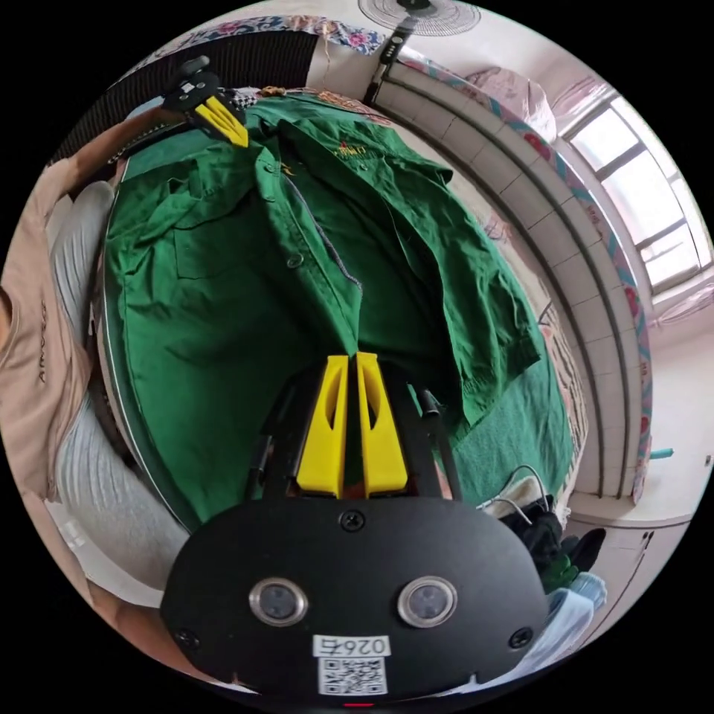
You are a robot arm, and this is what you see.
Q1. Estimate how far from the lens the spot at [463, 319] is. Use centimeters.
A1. About 36.8 cm

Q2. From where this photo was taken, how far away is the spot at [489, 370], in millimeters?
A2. About 344 mm

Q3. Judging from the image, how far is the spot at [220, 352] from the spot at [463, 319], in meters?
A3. About 0.415 m

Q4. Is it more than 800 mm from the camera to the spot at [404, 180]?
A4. No

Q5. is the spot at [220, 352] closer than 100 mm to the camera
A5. No

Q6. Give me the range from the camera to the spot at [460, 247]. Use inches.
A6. About 15.4 in

